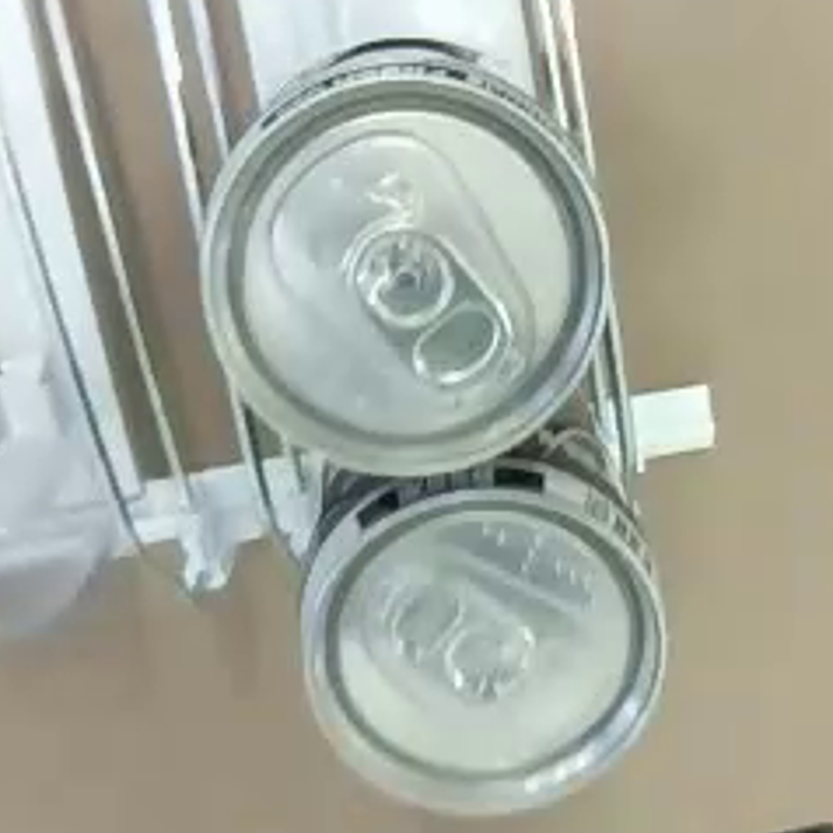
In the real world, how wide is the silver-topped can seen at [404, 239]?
approximately 5.5 centimetres
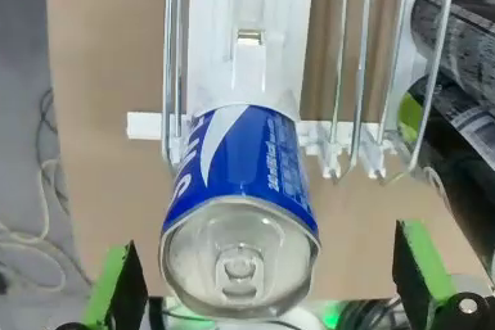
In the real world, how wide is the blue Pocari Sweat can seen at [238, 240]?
approximately 4.4 centimetres
